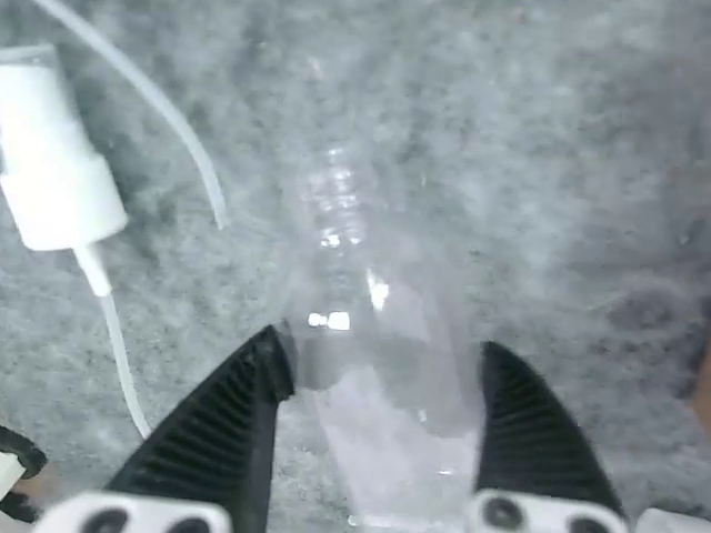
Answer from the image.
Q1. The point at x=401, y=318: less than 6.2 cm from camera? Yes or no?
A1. No

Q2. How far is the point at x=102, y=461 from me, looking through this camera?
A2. Around 19.2 cm.

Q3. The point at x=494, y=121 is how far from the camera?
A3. I'd estimate 11.5 cm.

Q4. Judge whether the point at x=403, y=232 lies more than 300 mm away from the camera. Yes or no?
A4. No

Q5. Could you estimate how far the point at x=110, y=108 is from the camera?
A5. The point at x=110, y=108 sits about 12.5 cm away.

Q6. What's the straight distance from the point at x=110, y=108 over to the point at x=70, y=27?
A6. Around 1.9 cm, point to point.

